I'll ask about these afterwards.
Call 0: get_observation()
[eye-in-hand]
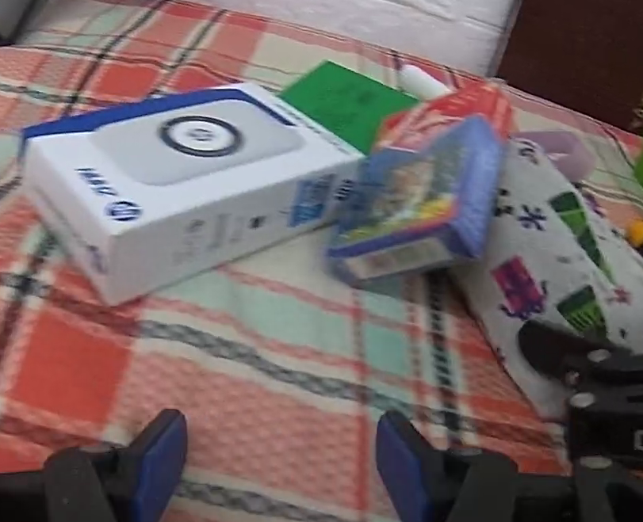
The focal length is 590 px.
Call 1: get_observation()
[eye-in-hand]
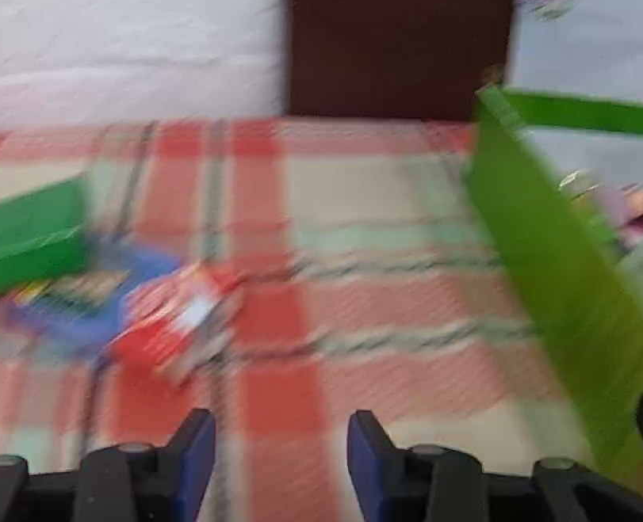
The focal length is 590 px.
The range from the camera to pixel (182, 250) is 0.278 metres.
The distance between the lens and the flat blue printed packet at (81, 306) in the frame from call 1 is 0.222 metres.
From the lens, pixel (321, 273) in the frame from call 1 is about 0.271 metres away.
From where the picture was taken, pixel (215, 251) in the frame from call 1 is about 0.280 metres away.
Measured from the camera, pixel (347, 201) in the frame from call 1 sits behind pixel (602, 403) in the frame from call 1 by 0.129 metres.
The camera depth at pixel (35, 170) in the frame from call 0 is 0.190 metres.
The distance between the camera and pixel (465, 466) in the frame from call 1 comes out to 0.098 metres.
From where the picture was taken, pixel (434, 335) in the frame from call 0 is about 0.214 metres away.
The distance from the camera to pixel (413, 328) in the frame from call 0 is 0.214 metres.
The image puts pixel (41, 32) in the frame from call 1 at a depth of 0.365 metres.
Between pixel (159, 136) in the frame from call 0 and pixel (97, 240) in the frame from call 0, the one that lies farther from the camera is pixel (159, 136) in the frame from call 0.
